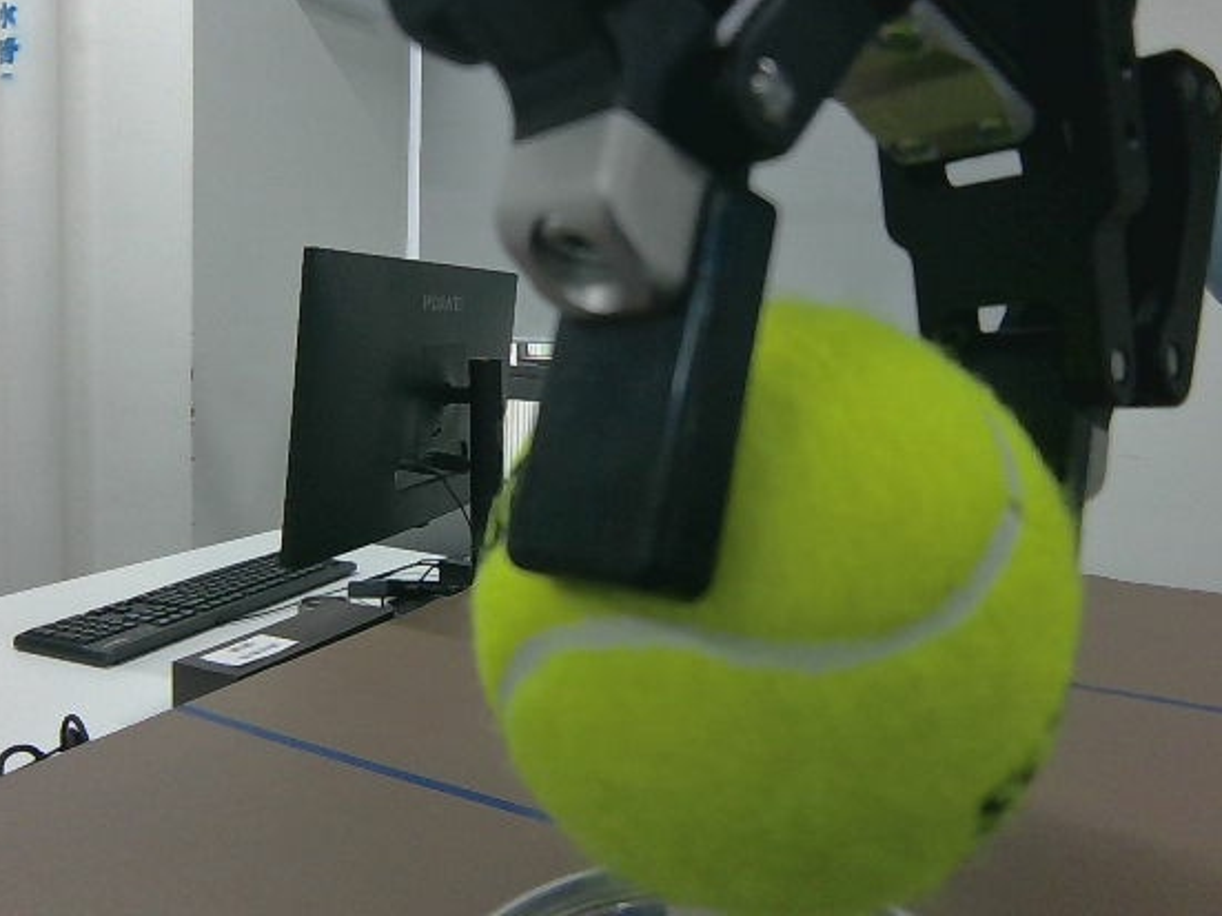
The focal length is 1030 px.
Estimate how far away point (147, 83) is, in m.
2.183
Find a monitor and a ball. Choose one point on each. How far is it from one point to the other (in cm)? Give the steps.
Monitor: pixel (402, 338), depth ≈ 114.0 cm
Ball: pixel (801, 739), depth ≈ 9.0 cm
Offset across the image ≈ 27.2 cm
Depth offset = 114.0 - 9.0 = 105.0 cm
Straight-line distance = √(offset across the image² + depth offset²) = √(27.2² + 105.0²) = 108.5 cm
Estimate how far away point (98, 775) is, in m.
0.633
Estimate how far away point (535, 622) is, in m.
0.099
